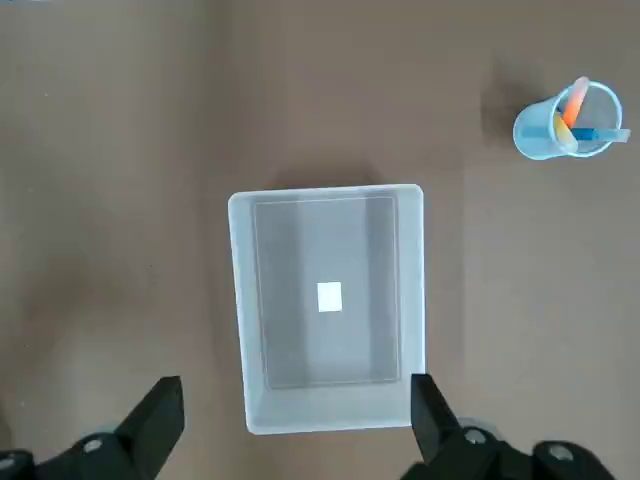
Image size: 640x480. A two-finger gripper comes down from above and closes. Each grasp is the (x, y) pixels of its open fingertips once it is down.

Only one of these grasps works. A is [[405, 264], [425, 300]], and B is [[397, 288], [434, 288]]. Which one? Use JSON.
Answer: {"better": "B", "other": "slips"}

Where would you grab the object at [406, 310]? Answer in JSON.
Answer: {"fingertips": [[395, 267], [435, 265]]}

